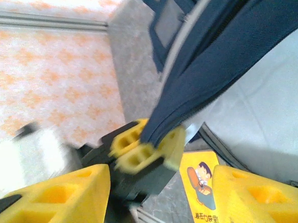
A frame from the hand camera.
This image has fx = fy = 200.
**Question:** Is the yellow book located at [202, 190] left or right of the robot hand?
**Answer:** right

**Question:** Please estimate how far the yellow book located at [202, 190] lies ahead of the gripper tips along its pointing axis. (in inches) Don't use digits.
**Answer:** ten inches

